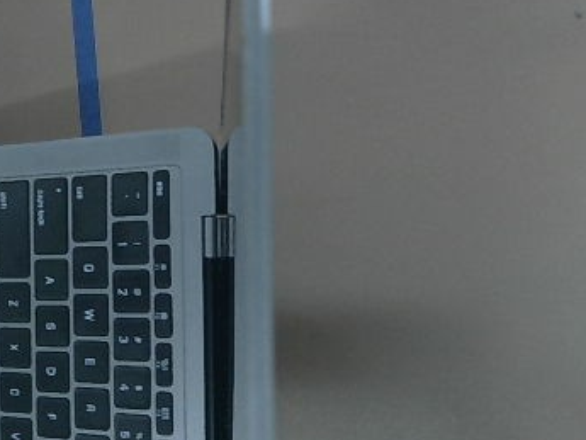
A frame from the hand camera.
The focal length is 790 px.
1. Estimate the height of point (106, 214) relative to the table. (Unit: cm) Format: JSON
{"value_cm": 8.8}
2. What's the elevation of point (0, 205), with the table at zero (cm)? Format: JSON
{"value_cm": 6.0}
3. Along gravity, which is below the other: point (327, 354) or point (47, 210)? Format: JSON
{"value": "point (327, 354)"}
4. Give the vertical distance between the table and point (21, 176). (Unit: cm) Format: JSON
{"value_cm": 6.5}
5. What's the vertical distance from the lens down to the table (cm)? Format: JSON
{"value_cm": 39.8}
